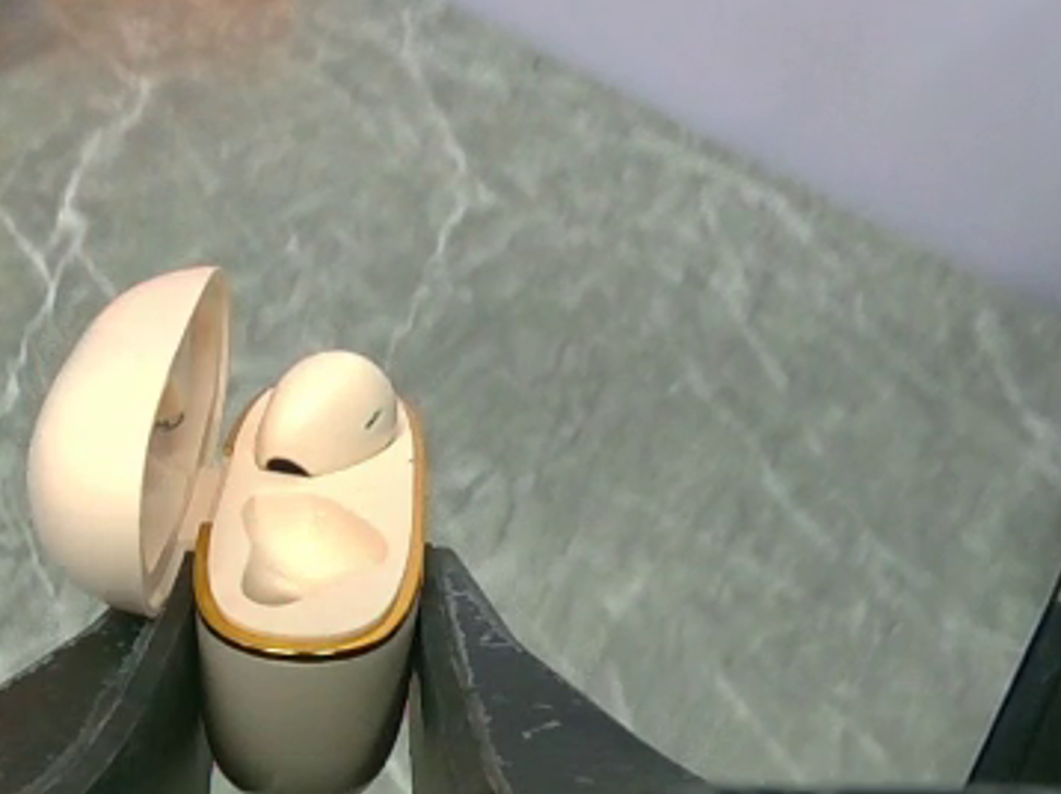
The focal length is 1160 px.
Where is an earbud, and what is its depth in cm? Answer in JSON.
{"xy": [330, 416], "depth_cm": 13.1}
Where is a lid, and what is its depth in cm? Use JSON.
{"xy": [131, 407], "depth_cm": 10.9}
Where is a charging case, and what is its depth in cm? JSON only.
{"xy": [309, 564], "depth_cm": 11.8}
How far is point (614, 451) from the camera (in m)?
0.49
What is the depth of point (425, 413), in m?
0.48
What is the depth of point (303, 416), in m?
0.13
